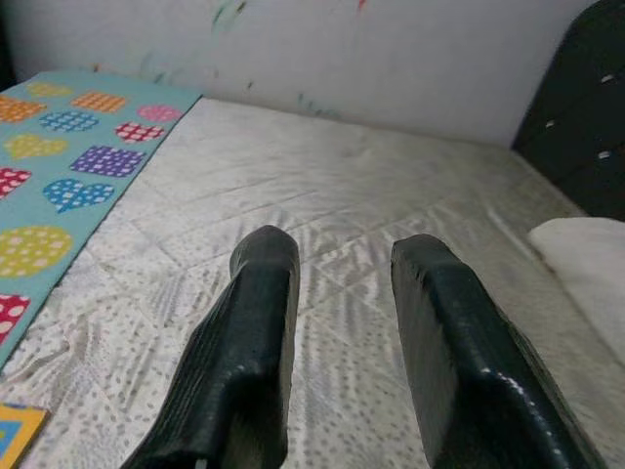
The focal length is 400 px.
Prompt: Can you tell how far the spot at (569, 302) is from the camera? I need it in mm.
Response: 786mm

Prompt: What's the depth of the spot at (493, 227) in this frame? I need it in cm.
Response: 97.8cm

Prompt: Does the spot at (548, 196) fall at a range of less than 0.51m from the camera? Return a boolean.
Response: false

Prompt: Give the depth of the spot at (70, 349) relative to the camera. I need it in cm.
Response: 50.2cm

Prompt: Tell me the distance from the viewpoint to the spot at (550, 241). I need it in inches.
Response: 34.0in

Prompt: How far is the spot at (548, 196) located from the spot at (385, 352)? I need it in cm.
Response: 90.3cm

